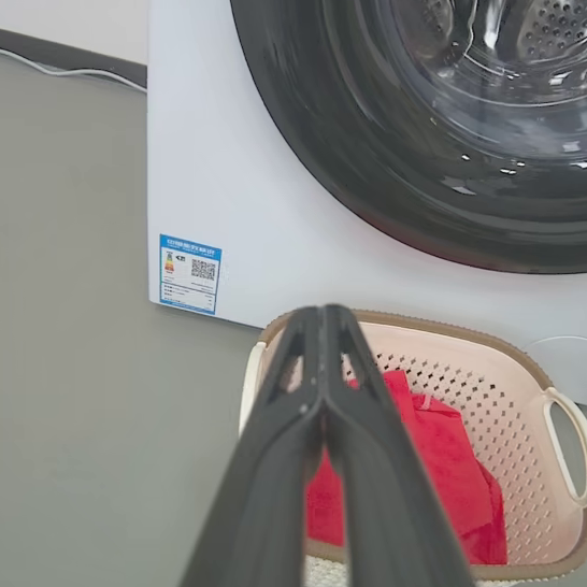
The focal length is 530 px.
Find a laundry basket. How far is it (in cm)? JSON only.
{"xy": [463, 368], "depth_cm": 59.4}
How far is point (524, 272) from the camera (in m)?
0.52
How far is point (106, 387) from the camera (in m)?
0.61
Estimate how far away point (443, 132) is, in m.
0.47
